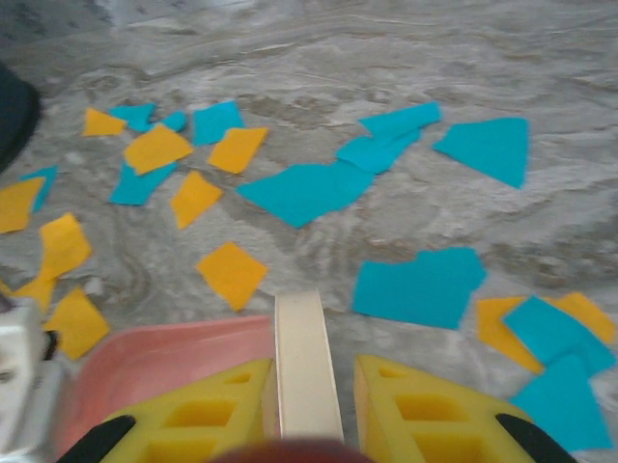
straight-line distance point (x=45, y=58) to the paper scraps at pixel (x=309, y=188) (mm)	499
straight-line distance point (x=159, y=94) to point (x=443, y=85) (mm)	323
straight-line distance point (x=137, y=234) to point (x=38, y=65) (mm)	394
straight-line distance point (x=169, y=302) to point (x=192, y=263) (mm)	37
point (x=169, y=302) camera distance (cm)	31.1
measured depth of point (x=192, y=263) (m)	0.325
